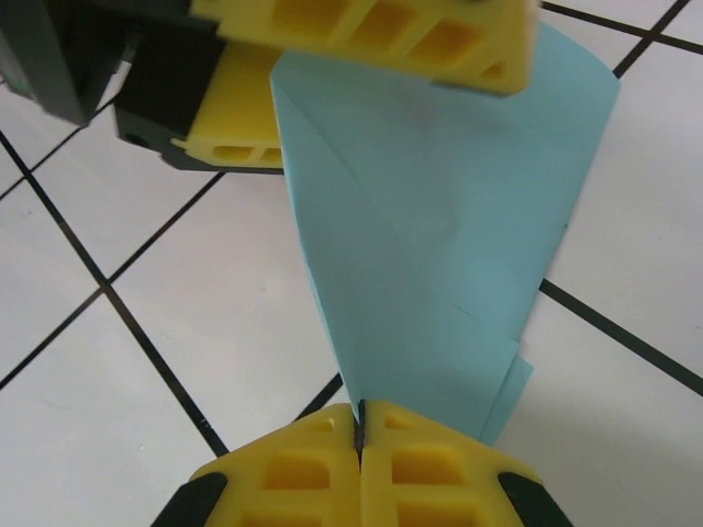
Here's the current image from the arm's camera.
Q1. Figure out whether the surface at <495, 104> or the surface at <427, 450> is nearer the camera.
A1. surface at <427, 450>

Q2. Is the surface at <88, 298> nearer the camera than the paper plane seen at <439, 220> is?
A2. nope

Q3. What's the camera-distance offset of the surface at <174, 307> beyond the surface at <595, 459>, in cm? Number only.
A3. 5.5

